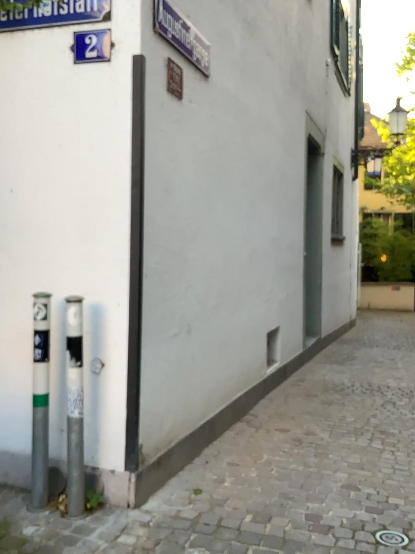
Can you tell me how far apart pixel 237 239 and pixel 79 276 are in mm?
1883

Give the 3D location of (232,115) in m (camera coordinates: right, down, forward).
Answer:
(0.18, -1.19, 4.54)

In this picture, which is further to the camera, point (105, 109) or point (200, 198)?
point (200, 198)

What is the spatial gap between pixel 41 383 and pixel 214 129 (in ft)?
6.61

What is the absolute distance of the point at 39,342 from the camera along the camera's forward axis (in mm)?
3183

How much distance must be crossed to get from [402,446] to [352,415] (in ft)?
2.54

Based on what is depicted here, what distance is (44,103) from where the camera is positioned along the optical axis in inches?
124

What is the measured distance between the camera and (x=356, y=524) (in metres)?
2.91

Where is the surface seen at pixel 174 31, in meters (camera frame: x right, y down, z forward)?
(-0.18, -1.36, 3.42)

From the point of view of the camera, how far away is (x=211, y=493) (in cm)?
321

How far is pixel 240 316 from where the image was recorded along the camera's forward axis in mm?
4892

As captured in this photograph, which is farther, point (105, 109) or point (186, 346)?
point (186, 346)

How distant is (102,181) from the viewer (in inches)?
120

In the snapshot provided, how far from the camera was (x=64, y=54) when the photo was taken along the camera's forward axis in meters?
3.12

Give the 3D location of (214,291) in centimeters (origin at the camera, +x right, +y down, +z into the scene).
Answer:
(5, 10, 424)

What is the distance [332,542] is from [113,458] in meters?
1.08

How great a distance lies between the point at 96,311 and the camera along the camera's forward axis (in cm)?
309

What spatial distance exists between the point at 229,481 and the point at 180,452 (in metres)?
0.41

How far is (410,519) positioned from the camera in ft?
9.84

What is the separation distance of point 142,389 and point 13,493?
0.81 metres
